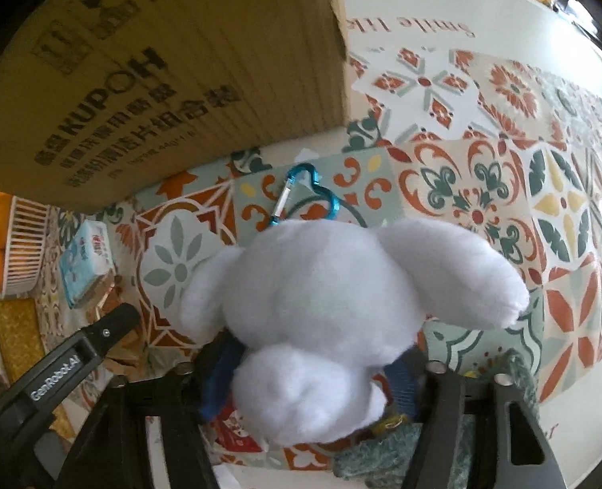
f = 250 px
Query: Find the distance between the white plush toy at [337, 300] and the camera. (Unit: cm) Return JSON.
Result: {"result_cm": 7.4}
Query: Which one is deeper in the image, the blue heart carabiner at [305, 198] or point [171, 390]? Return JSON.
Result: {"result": "blue heart carabiner at [305, 198]"}
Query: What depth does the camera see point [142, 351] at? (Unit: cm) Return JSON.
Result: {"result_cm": 14.0}
